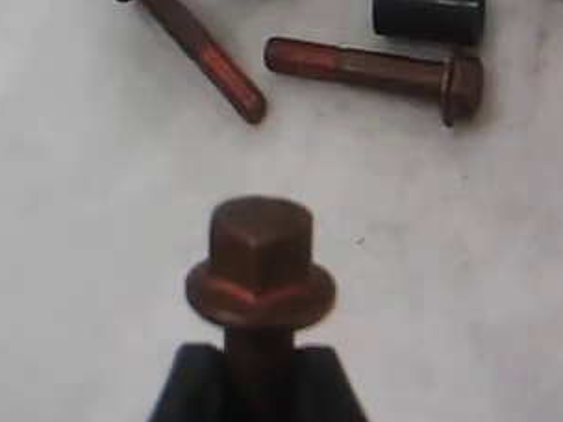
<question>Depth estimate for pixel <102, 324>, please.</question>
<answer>11.3 inches</answer>
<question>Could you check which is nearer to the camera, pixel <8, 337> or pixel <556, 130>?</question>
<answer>pixel <556, 130></answer>
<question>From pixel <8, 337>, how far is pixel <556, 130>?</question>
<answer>7.2 inches</answer>
